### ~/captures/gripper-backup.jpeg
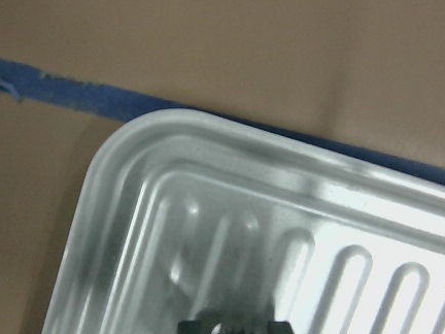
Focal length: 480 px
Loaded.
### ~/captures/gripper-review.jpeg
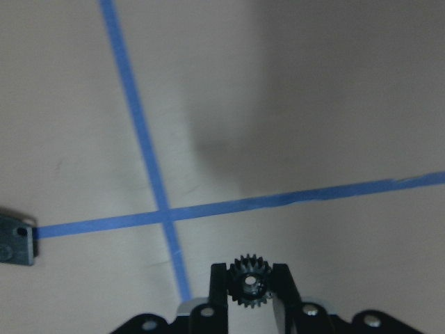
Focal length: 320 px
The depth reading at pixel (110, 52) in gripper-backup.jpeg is 14.6 centimeters.
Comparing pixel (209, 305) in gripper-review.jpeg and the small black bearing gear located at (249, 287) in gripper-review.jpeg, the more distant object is the small black bearing gear located at (249, 287) in gripper-review.jpeg.
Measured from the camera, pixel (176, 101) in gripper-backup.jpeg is 14.9 centimeters away.
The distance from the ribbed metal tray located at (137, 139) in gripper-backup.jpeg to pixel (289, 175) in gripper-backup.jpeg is 4.8 centimeters.
